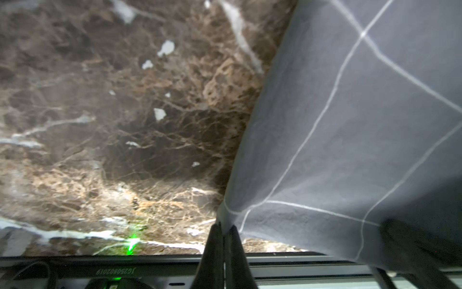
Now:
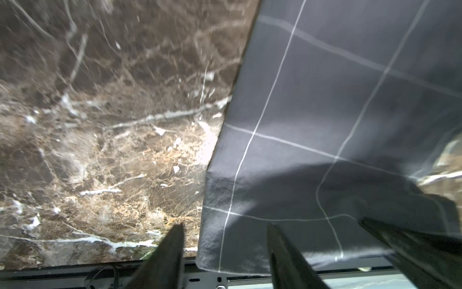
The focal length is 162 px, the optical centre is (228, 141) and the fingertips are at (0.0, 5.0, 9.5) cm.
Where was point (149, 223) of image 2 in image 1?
[106, 207]
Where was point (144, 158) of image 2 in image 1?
[87, 79]
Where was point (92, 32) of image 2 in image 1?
out of view
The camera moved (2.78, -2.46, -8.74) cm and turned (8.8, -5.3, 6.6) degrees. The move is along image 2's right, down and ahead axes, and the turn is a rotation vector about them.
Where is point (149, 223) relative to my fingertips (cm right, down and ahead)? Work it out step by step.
In image 1: (106, 207)
Lens distortion: small, but non-square pixels can throw off triangulation
Estimated depth ≈ 20.4 cm
Right of the camera ≈ -9.9 cm
Down from the camera ≈ 9.7 cm
Offset = (right, down, depth) − fingertips = (-9.9, 9.7, 20.4) − (0.0, 5.0, 9.5) = (-9.9, 4.7, 10.9) cm
Between the fingers? no
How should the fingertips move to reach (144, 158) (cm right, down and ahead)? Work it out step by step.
In image 1: (87, 79)
Lens distortion: small, but non-square pixels can throw off triangulation
Estimated depth ≈ 17.4 cm
Right of the camera = (x − centre x) × depth ÷ focal length = (144 − 228) × 17.4 ÷ 162 = -9.0 cm
Down from the camera = (y − centre y) × depth ÷ focal length = (158 − 141) × 17.4 ÷ 162 = 1.8 cm
Offset = (right, down, depth) − fingertips = (-9.0, 1.8, 17.4) − (0.0, 5.0, 9.5) = (-9.0, -3.2, 7.9) cm
Between the fingers? no
